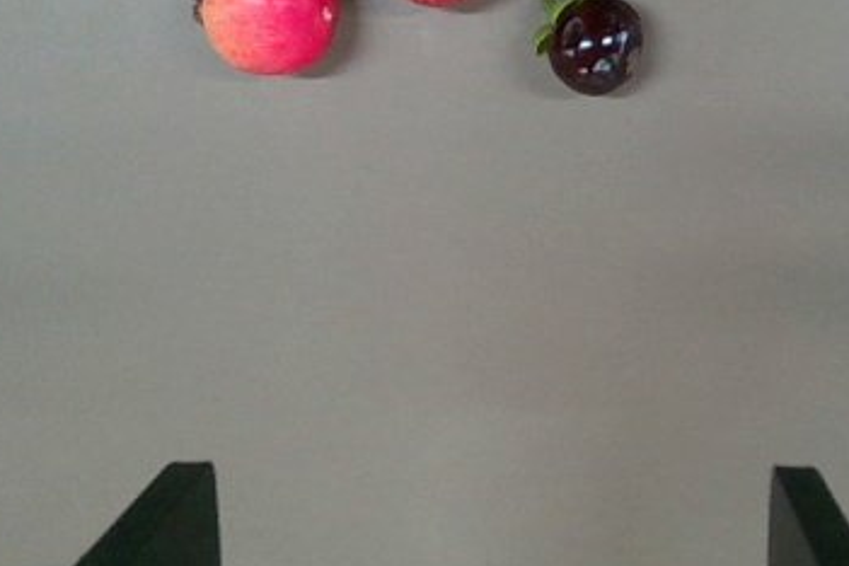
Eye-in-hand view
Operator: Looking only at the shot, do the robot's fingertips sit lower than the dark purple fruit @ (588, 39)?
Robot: yes
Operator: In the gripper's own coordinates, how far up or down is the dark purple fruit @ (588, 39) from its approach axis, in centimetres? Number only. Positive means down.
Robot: -10
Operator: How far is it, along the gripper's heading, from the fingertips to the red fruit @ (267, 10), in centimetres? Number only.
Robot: 39
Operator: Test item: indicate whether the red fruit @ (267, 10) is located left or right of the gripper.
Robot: left
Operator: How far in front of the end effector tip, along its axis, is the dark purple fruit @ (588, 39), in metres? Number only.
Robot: 0.40
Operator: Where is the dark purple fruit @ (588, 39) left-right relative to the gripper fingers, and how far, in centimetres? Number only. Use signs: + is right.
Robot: 3
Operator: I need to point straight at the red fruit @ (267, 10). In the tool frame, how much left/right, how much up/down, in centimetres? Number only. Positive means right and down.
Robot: -16, -12
